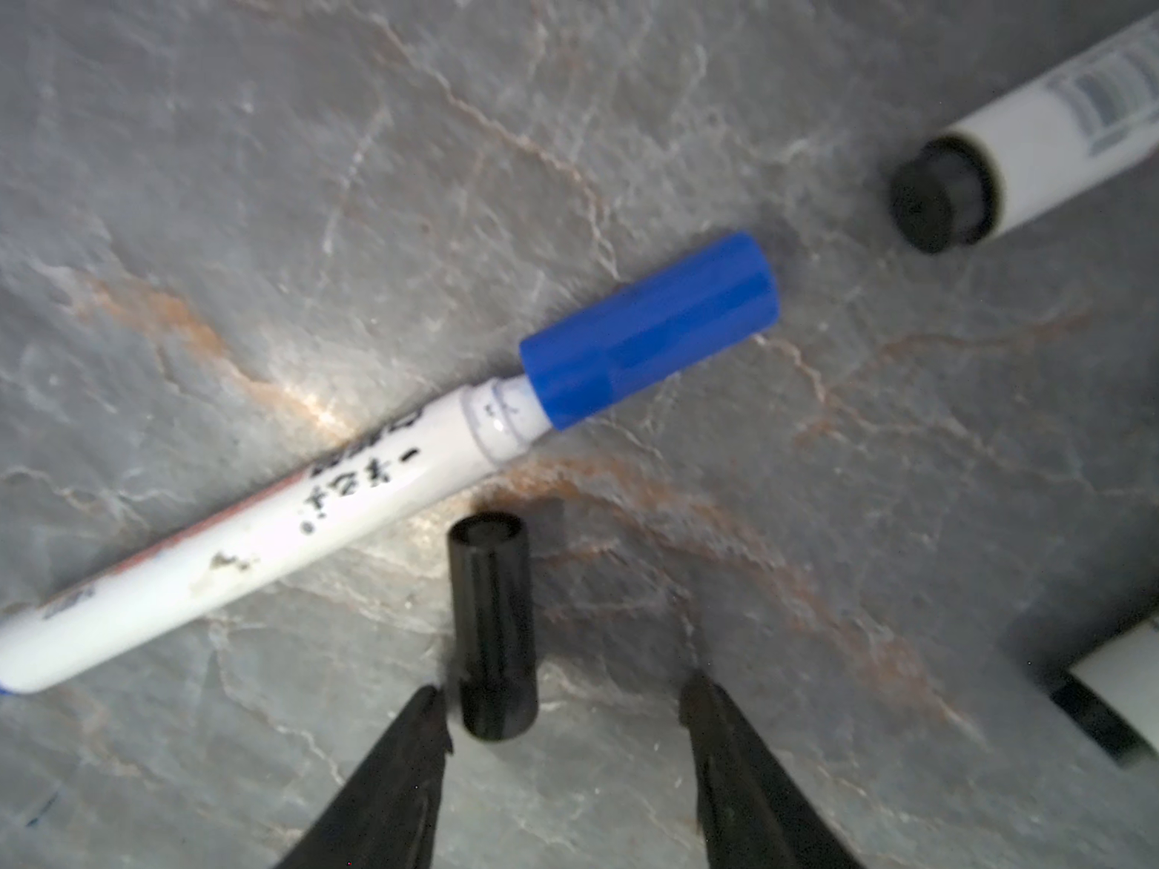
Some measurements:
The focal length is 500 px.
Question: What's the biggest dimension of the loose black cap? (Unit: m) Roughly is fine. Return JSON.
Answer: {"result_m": 0.04}

